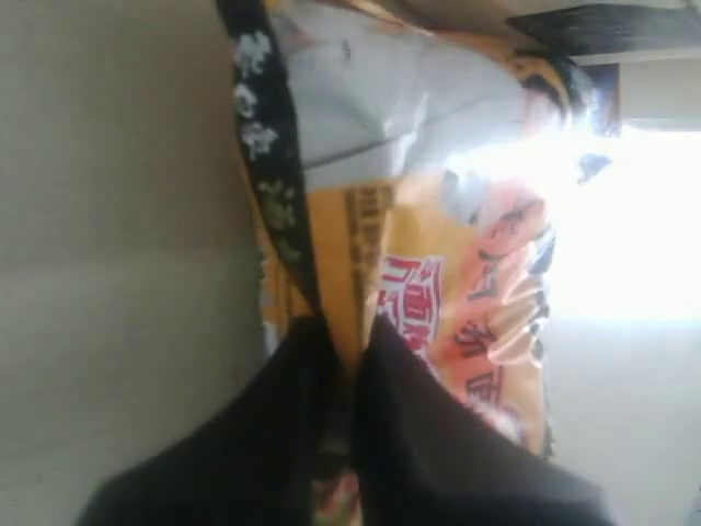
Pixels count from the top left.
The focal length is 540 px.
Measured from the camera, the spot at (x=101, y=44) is 11.1 cm away.
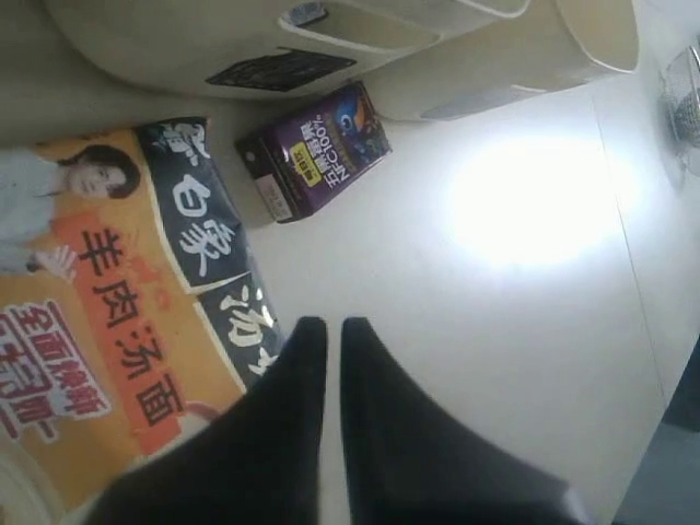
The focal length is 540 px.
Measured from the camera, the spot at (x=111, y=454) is 17.8 cm away.
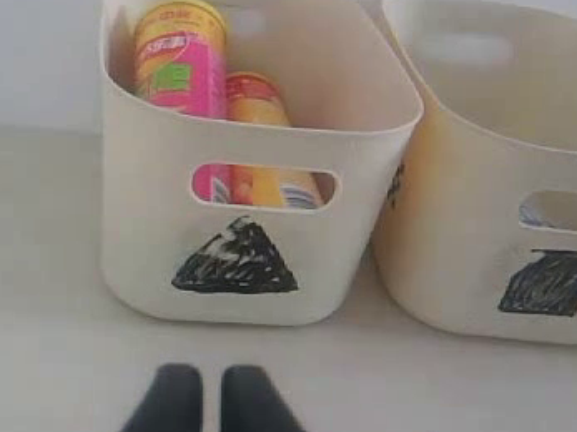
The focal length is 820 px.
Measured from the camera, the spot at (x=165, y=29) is 55.9 cm away.
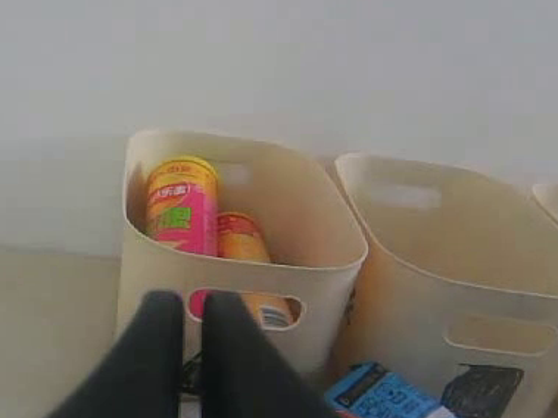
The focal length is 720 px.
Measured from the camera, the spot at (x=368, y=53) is 66.9 cm away.
